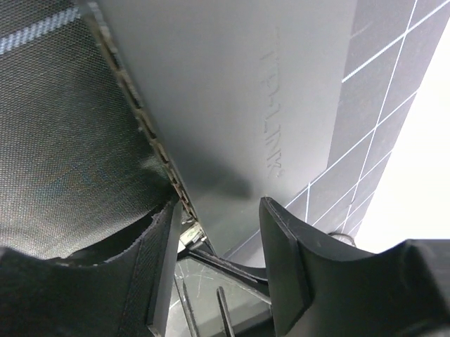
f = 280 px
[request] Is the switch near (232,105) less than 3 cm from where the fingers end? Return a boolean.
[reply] False
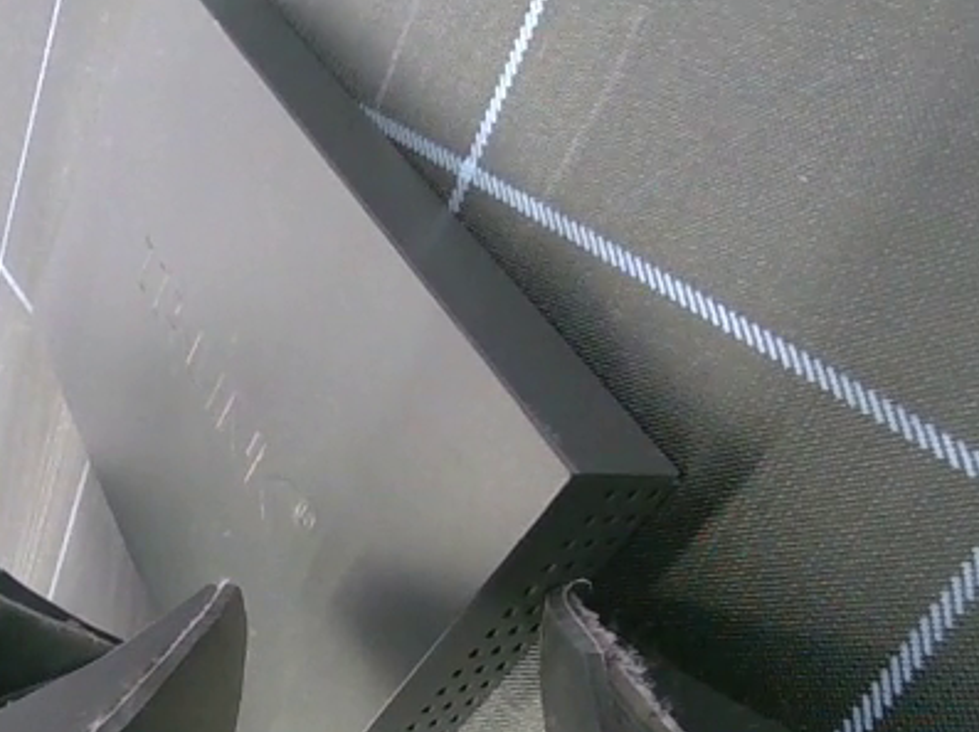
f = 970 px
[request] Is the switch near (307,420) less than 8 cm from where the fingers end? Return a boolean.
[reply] True
